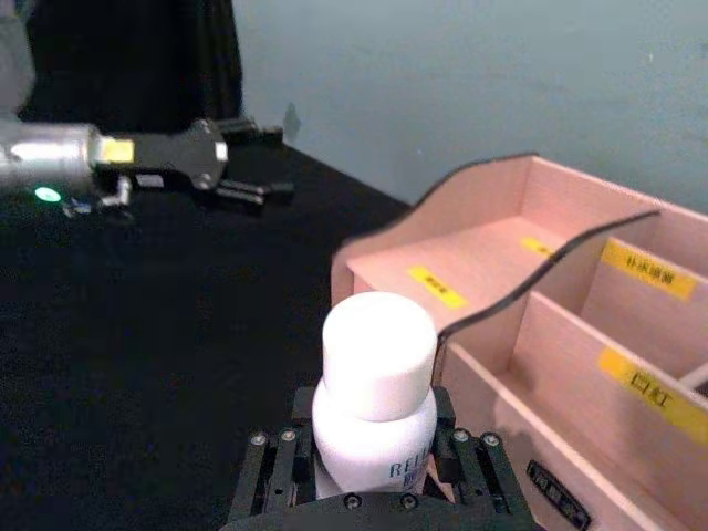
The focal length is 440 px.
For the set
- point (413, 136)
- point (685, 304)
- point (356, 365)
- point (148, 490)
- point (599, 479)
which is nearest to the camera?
point (356, 365)

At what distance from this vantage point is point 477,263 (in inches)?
12.24

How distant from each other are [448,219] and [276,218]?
0.281 metres

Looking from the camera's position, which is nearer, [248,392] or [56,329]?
[248,392]

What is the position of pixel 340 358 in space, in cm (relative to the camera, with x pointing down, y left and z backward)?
(2.6, 0.3, -12.0)

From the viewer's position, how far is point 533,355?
0.251 m

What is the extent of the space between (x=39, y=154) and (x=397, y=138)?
412mm

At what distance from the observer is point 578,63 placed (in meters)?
0.373

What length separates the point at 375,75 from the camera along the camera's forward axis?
58.9cm

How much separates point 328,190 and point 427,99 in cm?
19.8

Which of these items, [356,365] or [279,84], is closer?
[356,365]

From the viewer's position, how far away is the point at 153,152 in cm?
34.3

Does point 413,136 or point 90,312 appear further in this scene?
point 413,136

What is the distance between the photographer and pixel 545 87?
1.322 feet

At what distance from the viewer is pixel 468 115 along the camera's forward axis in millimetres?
484

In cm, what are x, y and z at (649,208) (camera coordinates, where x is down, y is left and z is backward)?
(-3.7, -19.5, -28.2)

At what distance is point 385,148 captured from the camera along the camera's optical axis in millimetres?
619

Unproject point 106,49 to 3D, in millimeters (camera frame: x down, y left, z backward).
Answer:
(-396, 447, -788)

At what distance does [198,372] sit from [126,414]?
5.5 centimetres

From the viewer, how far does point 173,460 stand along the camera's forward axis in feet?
0.874

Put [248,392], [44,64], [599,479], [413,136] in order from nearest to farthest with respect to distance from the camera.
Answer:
1. [599,479]
2. [248,392]
3. [413,136]
4. [44,64]

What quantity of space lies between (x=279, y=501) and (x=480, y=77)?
458 mm

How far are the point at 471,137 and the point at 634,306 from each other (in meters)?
0.292
